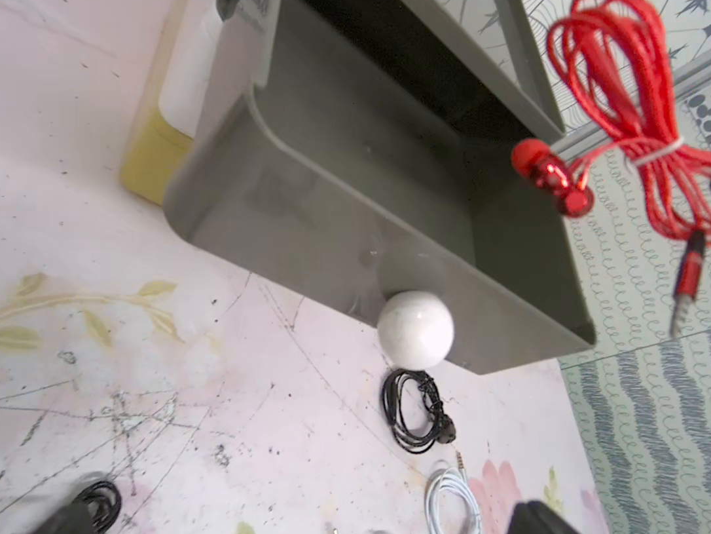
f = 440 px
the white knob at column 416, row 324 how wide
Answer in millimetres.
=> 28 millimetres
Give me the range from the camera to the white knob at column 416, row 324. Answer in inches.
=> 6.4 inches
